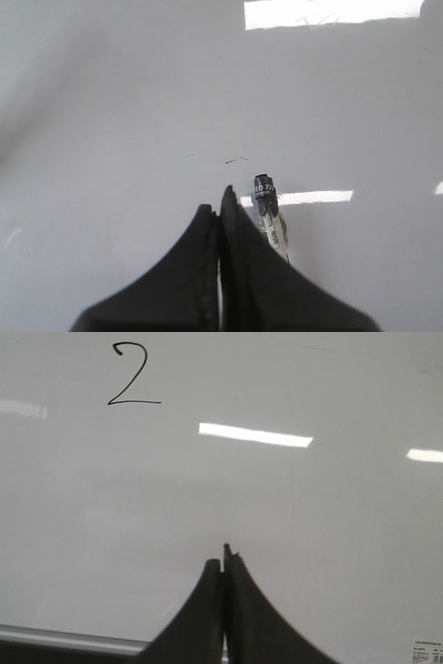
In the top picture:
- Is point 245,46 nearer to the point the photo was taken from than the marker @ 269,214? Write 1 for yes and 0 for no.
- 0
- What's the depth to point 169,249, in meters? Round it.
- around 0.36 m
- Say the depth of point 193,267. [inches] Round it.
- around 3 in
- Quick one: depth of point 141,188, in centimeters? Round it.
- around 37 cm
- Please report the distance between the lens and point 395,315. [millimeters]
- around 338 mm
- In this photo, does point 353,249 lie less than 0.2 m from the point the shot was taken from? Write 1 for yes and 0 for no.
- 0
